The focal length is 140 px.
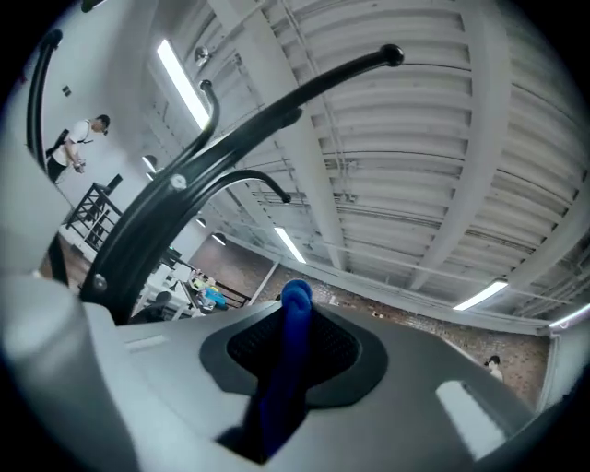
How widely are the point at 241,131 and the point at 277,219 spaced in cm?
323.1

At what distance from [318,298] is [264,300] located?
156.0cm

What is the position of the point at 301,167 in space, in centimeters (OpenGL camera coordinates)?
(4.5, 68.3, -134.0)

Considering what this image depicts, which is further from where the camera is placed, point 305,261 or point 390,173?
point 305,261

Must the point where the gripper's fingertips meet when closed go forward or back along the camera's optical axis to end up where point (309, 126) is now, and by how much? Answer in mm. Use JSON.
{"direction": "forward", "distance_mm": 1083}

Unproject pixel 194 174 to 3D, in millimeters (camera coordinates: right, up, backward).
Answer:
(-96, 56, -108)

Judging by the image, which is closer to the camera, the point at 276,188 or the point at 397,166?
the point at 276,188

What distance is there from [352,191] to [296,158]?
2.705 ft

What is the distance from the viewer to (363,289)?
2.89m

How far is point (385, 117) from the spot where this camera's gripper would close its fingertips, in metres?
1.46

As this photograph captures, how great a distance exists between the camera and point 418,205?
126.6cm

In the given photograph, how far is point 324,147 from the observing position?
1362mm

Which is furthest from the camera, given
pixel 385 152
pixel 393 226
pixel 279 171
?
pixel 279 171

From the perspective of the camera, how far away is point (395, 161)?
108.3 centimetres

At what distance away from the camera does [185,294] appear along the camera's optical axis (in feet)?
4.96

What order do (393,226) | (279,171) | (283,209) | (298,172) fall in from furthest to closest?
(283,209)
(279,171)
(393,226)
(298,172)

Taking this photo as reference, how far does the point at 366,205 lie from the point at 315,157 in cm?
89.7

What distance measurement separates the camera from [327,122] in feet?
3.68

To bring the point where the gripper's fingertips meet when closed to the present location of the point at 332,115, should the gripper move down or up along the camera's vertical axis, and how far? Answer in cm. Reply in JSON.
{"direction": "up", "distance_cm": 116.4}

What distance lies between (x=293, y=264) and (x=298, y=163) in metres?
3.20

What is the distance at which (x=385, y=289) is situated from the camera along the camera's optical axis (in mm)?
2574

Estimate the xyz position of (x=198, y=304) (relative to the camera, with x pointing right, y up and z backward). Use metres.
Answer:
(-1.379, -0.986, -1.583)

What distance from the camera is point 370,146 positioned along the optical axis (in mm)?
1112

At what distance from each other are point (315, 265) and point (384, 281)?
5.862ft

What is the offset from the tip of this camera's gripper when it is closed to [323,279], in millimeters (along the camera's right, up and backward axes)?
(664, -1122, -3346)

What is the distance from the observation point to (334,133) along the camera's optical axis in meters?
1.19

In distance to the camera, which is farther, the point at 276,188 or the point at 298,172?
the point at 298,172
